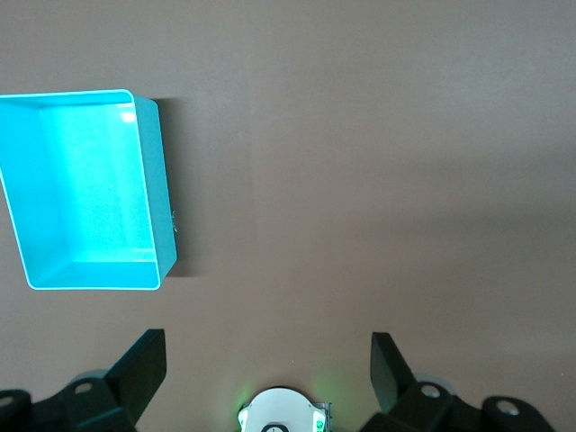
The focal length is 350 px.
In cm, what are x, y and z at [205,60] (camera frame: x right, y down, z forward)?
(-14.3, -26.8, 58.4)

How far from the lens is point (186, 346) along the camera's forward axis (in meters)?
0.737

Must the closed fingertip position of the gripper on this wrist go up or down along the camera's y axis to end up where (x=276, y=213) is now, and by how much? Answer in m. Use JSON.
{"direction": "up", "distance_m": 0.074}

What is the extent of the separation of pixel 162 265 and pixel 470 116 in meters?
0.586

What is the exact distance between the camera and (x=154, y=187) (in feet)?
1.948

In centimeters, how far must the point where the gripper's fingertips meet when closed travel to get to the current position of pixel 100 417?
8.5

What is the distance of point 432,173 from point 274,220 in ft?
0.960

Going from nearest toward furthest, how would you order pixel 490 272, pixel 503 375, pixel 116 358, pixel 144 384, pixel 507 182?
pixel 144 384, pixel 507 182, pixel 490 272, pixel 503 375, pixel 116 358

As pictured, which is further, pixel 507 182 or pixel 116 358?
pixel 116 358

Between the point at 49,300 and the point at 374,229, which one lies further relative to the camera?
the point at 49,300

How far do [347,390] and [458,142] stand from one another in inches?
21.32

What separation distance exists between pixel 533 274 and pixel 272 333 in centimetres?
51.2

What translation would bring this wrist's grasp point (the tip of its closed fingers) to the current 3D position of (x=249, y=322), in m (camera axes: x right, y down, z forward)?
(-0.074, 0.147, 0.547)

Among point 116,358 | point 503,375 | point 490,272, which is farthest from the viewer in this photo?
point 116,358

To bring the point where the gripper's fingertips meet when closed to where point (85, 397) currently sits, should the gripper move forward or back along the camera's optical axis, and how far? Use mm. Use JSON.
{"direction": "back", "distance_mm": 62}

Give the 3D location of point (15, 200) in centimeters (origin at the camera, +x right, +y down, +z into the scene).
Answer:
(-46.9, -3.3, 59.0)

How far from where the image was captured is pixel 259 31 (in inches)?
22.31

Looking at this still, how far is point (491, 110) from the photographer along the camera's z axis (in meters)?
0.575

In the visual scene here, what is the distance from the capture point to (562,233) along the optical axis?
0.621 meters

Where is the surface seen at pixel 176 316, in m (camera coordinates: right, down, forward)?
(-0.236, 0.200, 0.719)

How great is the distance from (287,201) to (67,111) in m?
0.429

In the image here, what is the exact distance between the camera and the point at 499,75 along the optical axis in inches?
22.04

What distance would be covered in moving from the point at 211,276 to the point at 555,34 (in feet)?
2.332

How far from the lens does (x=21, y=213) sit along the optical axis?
1.962 feet

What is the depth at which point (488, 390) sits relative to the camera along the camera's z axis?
71.7 cm

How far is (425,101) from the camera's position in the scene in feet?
1.895
